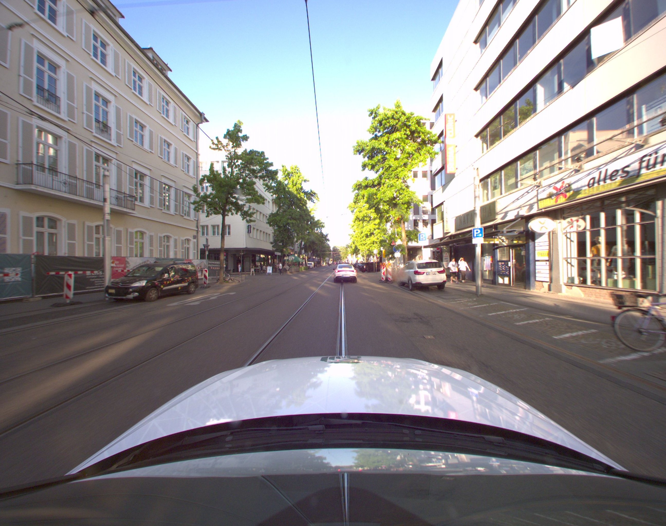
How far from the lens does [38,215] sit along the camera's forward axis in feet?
37.9

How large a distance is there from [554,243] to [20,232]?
2339 centimetres

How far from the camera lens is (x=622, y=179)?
7796 millimetres

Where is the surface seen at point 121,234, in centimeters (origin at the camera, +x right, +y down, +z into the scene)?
(-1373, -171, 1586)

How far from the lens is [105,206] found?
45.8ft

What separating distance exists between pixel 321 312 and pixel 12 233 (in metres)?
13.9

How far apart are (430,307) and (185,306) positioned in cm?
899

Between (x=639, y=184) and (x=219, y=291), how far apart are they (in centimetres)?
1789

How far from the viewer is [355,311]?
7839 mm

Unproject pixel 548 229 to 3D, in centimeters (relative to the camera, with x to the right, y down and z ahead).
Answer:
(915, -137, 1080)

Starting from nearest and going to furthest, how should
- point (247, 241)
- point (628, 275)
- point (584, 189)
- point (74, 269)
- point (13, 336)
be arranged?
point (13, 336), point (628, 275), point (584, 189), point (74, 269), point (247, 241)

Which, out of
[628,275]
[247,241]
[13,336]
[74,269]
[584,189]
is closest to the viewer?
[13,336]

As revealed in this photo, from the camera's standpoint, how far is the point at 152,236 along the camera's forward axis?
18492 millimetres

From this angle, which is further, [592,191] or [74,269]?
[74,269]

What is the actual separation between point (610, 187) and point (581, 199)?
1.07 m

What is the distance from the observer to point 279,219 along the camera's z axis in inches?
1521

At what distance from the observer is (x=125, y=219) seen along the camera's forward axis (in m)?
16.2

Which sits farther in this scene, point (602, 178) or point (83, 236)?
point (83, 236)

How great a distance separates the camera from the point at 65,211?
12.7 meters

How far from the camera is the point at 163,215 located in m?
19.6

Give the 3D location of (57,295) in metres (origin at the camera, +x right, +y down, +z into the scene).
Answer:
(-13.60, 1.64, 12.10)

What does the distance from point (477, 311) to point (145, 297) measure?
13.3 meters

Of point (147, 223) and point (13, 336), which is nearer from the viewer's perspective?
point (13, 336)
